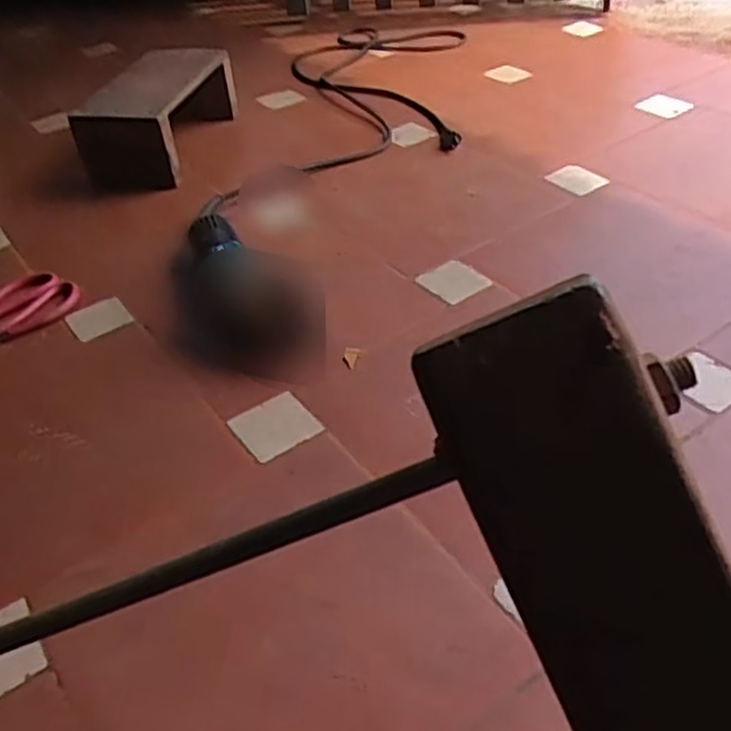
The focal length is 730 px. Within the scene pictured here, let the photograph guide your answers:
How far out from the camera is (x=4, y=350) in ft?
2.795

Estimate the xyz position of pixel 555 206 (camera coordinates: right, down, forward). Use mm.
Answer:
(261, -218, 1007)

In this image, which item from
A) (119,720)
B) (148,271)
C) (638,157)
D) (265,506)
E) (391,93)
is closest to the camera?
(119,720)

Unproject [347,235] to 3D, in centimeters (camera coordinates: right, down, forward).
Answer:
(-2.5, -17.8, 100.7)

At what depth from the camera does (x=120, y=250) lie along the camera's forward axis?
1.002m

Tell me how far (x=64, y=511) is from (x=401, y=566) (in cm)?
31.5

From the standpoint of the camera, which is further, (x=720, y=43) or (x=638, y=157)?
(x=720, y=43)

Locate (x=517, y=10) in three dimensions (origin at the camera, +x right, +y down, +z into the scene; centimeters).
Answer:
(32.3, -75.5, 156.2)

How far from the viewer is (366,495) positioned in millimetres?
130

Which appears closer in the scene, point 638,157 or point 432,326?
point 432,326

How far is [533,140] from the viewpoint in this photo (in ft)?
3.725

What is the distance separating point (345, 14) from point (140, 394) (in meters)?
1.187

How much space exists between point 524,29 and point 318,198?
738mm

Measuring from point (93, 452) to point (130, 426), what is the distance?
0.045 m

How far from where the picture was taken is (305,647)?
551 mm

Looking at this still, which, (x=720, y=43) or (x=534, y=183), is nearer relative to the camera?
(x=534, y=183)

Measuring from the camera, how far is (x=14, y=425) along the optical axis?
0.766 metres

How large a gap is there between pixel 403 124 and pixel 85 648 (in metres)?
0.938

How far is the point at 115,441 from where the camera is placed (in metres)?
0.741

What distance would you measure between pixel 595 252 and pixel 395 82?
62.0 cm

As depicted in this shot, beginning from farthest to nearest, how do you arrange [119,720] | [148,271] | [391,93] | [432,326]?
[391,93] > [148,271] > [432,326] > [119,720]

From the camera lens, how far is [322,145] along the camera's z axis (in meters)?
1.277

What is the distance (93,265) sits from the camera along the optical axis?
0.995 meters
